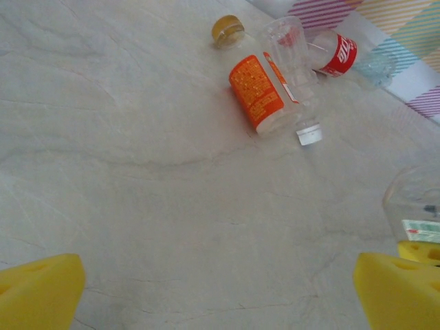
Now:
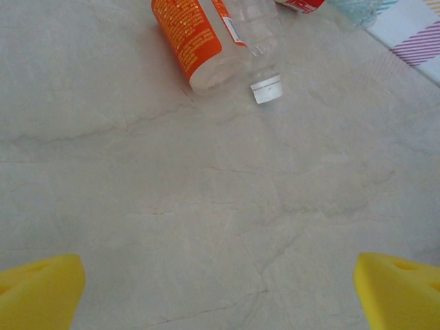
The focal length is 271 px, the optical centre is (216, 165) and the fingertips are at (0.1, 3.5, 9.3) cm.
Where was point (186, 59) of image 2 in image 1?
[257, 112]
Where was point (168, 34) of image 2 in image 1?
[242, 94]
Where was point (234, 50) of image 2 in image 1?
[292, 106]
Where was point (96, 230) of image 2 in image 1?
[194, 232]
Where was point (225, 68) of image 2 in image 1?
[283, 118]
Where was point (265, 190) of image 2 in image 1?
[311, 213]
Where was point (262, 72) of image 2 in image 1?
[306, 121]
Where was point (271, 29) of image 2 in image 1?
[314, 91]
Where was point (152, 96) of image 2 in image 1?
[228, 137]
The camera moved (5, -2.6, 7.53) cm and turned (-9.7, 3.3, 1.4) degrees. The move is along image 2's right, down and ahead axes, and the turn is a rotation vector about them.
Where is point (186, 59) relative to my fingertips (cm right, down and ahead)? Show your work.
In image 1: (257, 112)
Lens distortion: small
Corrected for the turn = (257, 112) rotated by (9.7, -3.3, -1.4) degrees = (241, 62)
Shift in x = 241 - 186 = 55 px
Pixels from centre = 241 - 216 = 25 px
Depth = (focal length * move right - pixels from centre * move ahead) / shift = (271 * 5 - 25 * 7.53) / 55 = (1355 - 188.25) / 55 = 1166.75 / 55 = 21.2 cm
Right of the camera = (x - centre x) * depth / focal length = (186 - 216) * 21.2 / 271 = -2.3 cm
Down from the camera = (y - centre y) * depth / focal length = (59 - 165) * 21.2 / 271 = -8.3 cm
From the fingertips = (right, down, depth) - fingertips = (-2.3, -8.3, 21.2) - (0.1, 3.5, 9.3) = (-2.4, -11.8, 11.9) cm
Between the fingers? no
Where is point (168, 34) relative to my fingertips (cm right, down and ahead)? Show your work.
In image 1: (242, 94)
Lens distortion: small
Corrected for the turn = (242, 94) rotated by (9.7, -3.3, -1.4) degrees = (225, 42)
Shift in x = 225 - 168 = 57 px
Pixels from centre = 225 - 216 = 9 px
Depth = (focal length * move right - pixels from centre * move ahead) / shift = (271 * 5 - 9 * 7.53) / 57 = (1355 - 67.77) / 57 = 1287.23 / 57 = 22.6 cm
Right of the camera ~ -4.0 cm
Down from the camera ~ -11.1 cm
From the fingertips = (right, down, depth) - fingertips = (-4.0, -11.1, 22.6) - (0.1, 3.5, 9.3) = (-4.1, -14.6, 13.3) cm
Between the fingers? no
